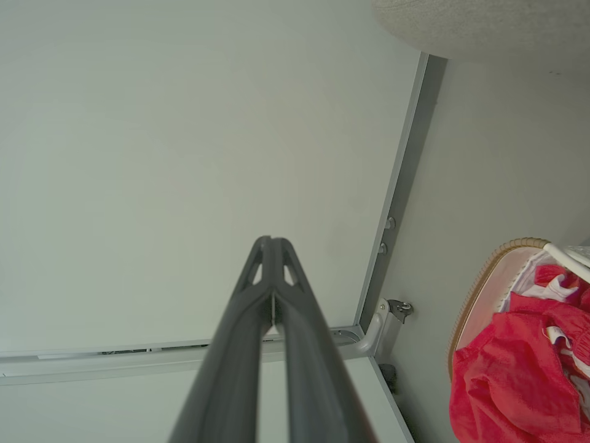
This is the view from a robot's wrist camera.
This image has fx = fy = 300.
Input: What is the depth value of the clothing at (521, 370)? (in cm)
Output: The clothing at (521, 370) sits about 36.6 cm away.
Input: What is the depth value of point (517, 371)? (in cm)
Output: Point (517, 371) sits about 36.7 cm away.
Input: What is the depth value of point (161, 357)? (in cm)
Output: Point (161, 357) sits about 86.4 cm away.
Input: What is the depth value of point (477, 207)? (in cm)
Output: Point (477, 207) sits about 62.9 cm away.
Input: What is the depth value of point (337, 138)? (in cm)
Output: Point (337, 138) sits about 70.7 cm away.
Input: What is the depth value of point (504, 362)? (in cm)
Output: Point (504, 362) sits about 38.4 cm away.
